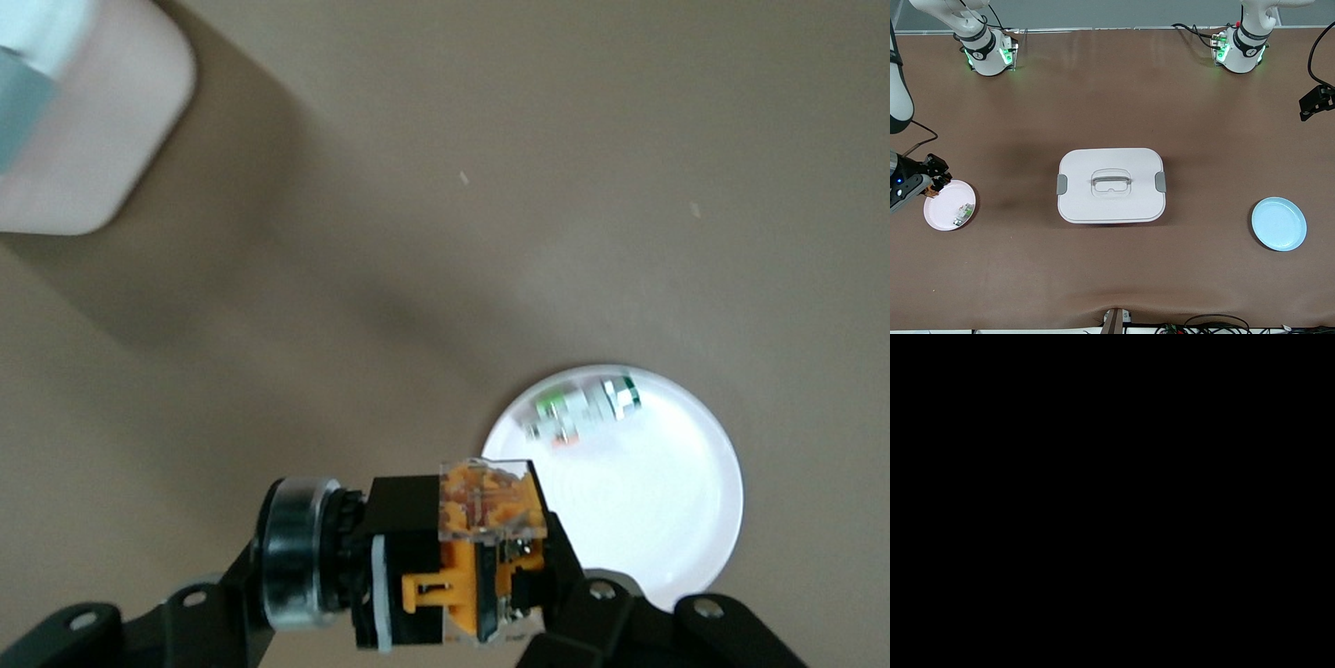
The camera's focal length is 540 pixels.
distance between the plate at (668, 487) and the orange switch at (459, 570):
0.324 m
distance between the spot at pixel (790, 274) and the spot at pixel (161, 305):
0.489 m
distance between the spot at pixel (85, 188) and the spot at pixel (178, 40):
0.128 m
